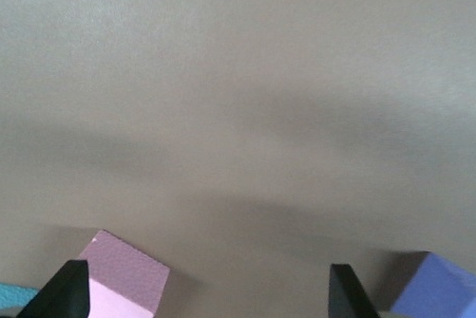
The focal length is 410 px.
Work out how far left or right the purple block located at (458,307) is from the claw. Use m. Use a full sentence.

Lining my fingers up with the purple block located at (458,307) takes a sideways move of 0.155 m right.

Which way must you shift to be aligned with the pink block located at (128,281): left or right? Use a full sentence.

To bring the tool in line with the pink block located at (128,281), nudge it left.

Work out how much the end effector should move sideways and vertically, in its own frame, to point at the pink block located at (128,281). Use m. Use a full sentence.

The sideways and vertical offset from the gripper's axis to the pink block located at (128,281) is 0.060 m left and 0.046 m down.

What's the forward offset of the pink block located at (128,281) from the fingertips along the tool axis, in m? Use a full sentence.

Moving straight along its axis, the tool tip reaches the level of the pink block located at (128,281) after 0.099 m.

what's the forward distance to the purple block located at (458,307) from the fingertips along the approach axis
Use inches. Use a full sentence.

Only counting the approach direction, the purple block located at (458,307) is forward of the fingertip plane by 3.7 in.

